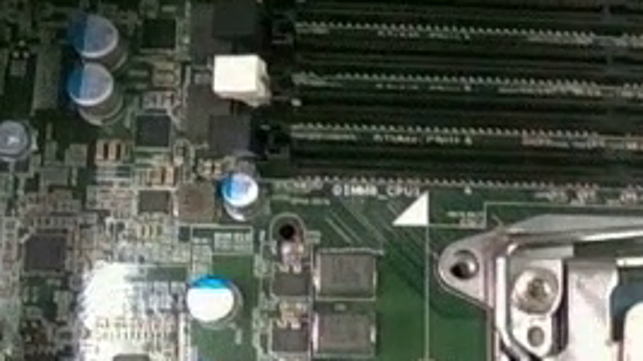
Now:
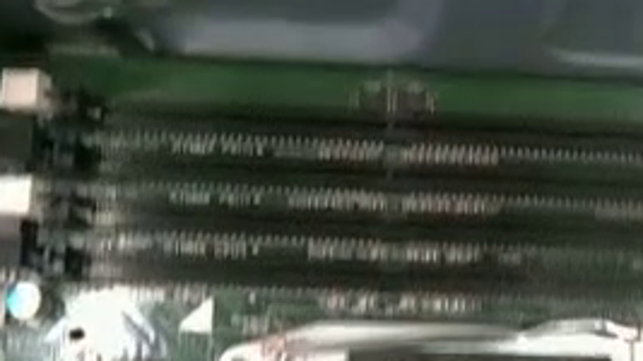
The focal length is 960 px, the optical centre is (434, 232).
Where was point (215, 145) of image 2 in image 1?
[424, 32]
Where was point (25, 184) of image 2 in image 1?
[250, 62]
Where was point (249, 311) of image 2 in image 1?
[465, 205]
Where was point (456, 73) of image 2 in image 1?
out of view
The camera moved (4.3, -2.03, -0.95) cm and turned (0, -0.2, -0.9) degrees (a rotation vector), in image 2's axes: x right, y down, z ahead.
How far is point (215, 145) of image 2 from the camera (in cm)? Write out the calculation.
In image 1: (424, 32)
Lens distortion: small
Without the rotation = (424, 32) rotated by (0, 0.2, 0.9) degrees = (430, 32)
Parallax in x = 430 - 215 = 215 px
Pixels from centre = 430 - 434 = -4 px
Depth = (focal length × move right - pixels from centre × move ahead) / parallax = (960 × 4.3 - (-4) × (-0.95)) / 215 = (4128 - 3.8) / 215 = 4124.2 / 215 = 19.2 cm
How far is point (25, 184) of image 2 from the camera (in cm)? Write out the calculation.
In image 1: (250, 62)
Lens distortion: small
Without the rotation = (250, 62) rotated by (0, 0.2, 0.9) degrees = (256, 59)
Parallax in x = 256 - 25 = 231 px
Pixels from centre = 256 - 434 = -178 px
Depth = (focal length × move right - pixels from centre × move ahead) / parallax = (960 × 4.3 - (-178) × (-0.95)) / 231 = (4128 - 169.1) / 231 = 3958.9 / 231 = 17.1 cm
